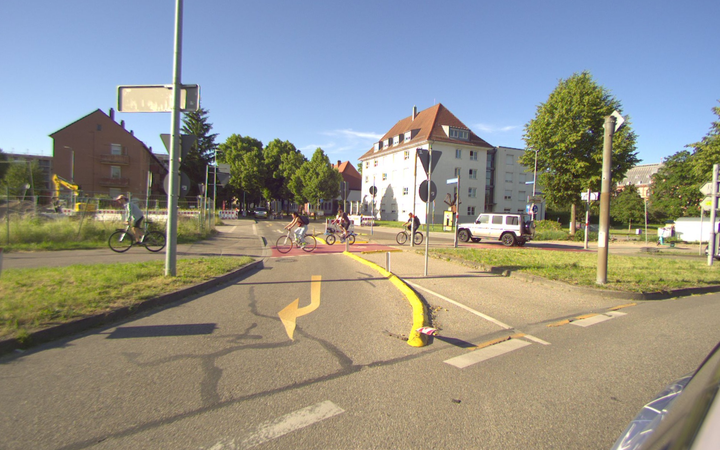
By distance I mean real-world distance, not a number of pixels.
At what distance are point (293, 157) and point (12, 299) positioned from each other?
73.4 m

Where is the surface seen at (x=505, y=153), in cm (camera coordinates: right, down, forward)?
(2253, -1063, 5827)

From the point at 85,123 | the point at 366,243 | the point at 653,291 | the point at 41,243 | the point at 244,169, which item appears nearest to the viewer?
the point at 653,291

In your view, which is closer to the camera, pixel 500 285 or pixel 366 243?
pixel 500 285

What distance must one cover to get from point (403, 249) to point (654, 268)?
8.34m

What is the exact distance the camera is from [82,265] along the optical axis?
8966mm

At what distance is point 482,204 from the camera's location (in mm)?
57060

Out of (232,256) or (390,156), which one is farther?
(390,156)

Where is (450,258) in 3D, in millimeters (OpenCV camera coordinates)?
(3123, 1107, 13055)

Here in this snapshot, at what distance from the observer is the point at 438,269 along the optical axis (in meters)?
10.7

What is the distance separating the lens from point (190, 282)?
756 centimetres

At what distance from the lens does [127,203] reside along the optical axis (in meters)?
12.4

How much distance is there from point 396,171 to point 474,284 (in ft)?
178

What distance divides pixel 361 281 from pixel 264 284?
217cm

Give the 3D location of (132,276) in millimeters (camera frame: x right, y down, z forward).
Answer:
(-4575, 1004, 7497)

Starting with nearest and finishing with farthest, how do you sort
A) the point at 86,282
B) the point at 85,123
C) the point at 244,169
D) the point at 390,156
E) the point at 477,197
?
the point at 86,282 → the point at 85,123 → the point at 477,197 → the point at 390,156 → the point at 244,169

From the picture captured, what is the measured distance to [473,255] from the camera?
12863 mm

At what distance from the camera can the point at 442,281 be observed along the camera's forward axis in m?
8.79

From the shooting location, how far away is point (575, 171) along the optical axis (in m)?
29.0

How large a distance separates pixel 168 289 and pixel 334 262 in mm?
5909

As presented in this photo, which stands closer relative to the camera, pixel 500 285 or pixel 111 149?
pixel 500 285

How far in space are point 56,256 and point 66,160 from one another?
4521 cm

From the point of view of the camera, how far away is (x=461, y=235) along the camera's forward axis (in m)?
24.2
